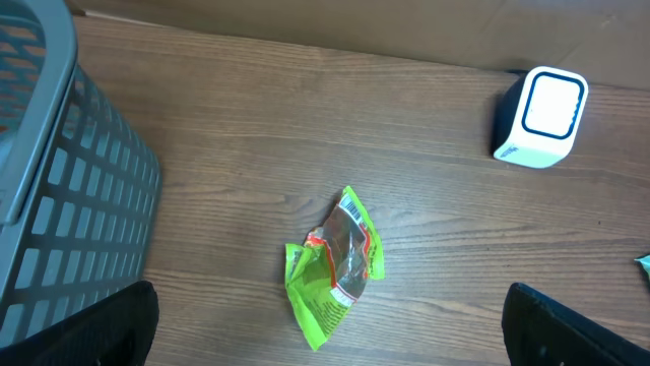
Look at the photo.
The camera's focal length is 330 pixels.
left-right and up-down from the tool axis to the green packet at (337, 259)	right: 0.013m, down: 0.190m
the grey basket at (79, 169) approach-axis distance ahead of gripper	0.180m
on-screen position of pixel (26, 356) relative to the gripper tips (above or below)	below
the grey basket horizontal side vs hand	left
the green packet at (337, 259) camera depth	0.406m
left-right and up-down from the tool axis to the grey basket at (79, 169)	left: 0.207m, down: 0.037m
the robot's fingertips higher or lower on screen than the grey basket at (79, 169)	lower
